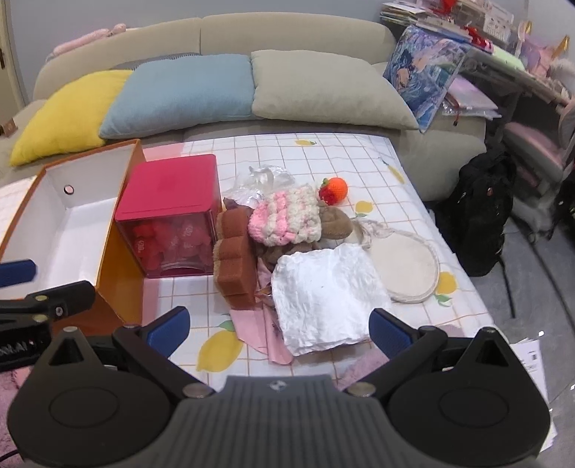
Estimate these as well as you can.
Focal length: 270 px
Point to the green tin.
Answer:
I can't find the green tin in this picture.
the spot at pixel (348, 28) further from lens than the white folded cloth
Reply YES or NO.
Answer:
YES
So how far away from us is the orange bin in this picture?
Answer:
about 281 mm
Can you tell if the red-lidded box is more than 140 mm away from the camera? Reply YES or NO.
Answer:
YES
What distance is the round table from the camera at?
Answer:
The camera can't see the round table from here.
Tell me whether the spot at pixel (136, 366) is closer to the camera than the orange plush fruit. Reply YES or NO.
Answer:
YES
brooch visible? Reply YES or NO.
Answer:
NO
